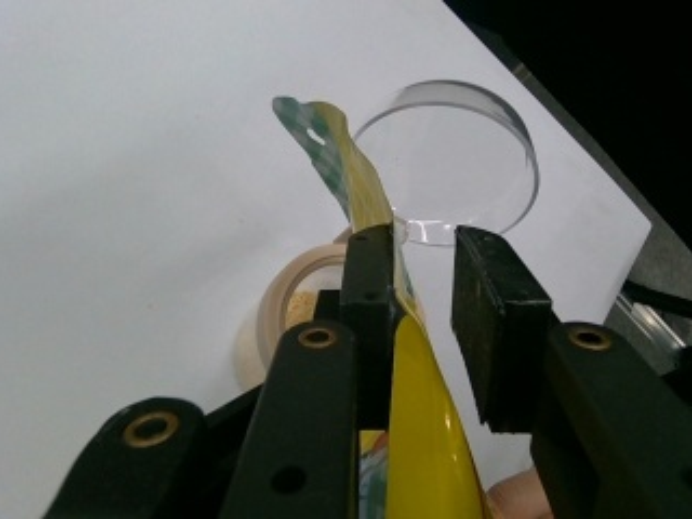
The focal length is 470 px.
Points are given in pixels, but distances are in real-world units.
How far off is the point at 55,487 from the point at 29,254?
12.2 cm

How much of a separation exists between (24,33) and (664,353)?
1.545m

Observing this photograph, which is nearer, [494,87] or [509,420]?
[509,420]

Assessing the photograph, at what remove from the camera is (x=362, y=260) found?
0.097 meters

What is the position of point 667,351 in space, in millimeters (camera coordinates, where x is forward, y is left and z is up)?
(1290, -930, -266)

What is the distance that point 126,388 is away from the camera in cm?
26.0

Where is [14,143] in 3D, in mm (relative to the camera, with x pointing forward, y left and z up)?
(281, 190, 67)

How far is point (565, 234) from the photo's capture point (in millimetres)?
408

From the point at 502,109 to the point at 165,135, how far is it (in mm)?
230

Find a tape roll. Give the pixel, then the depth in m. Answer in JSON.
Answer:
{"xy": [284, 295], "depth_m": 0.209}

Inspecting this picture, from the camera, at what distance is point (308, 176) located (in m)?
0.339

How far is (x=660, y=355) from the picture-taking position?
50.34 inches

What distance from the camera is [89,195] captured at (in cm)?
28.6

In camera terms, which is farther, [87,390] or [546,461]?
[87,390]

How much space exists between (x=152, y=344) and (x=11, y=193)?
0.115m

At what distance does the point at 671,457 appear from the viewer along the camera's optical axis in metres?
0.050

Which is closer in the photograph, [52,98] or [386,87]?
[52,98]

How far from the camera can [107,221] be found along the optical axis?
284 millimetres
